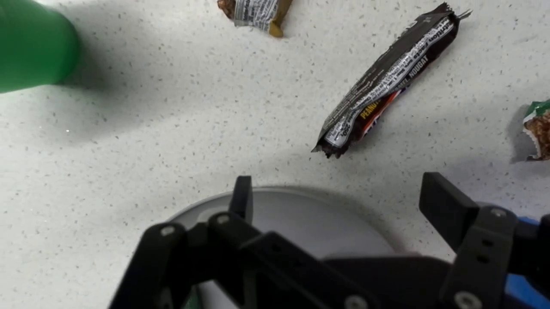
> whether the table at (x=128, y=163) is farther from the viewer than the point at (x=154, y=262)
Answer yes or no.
Yes.
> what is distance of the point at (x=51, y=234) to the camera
28.0 cm.
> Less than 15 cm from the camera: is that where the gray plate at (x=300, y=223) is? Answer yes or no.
No.
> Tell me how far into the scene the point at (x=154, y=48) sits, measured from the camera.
24.1 cm.
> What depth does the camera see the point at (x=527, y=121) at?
23.5 cm.
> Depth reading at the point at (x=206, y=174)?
26.4 cm.
